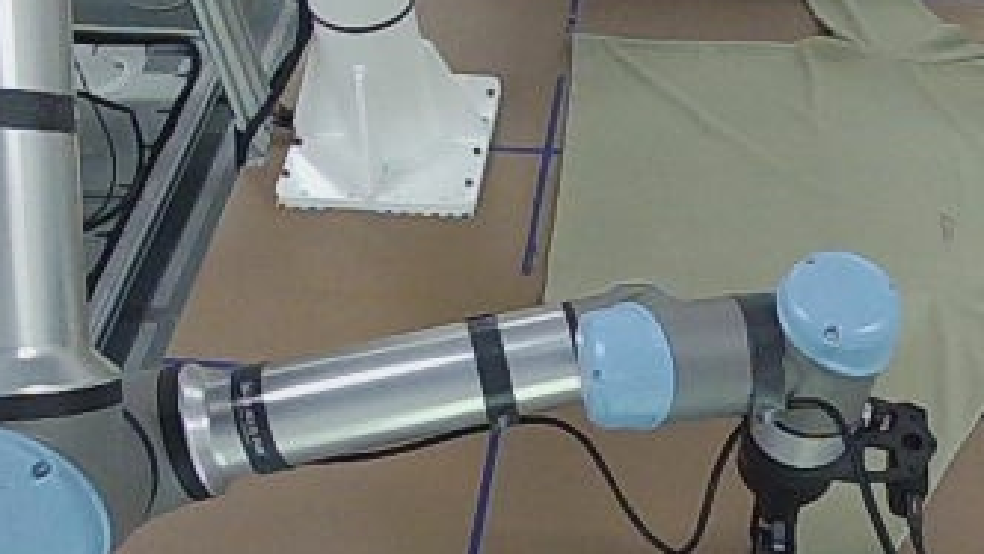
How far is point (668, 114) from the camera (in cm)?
151.7
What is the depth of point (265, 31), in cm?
136.4
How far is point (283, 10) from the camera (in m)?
1.33
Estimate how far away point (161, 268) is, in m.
2.46
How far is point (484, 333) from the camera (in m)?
0.76
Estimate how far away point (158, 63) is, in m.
2.72
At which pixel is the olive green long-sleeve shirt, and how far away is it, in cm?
(896, 134), 150.0 cm
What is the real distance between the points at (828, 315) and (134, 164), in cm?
227.2
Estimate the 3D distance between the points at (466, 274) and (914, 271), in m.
0.55
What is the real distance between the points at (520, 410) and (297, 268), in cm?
69.3
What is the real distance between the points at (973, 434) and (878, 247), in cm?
29.1
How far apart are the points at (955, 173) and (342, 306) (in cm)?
81.0
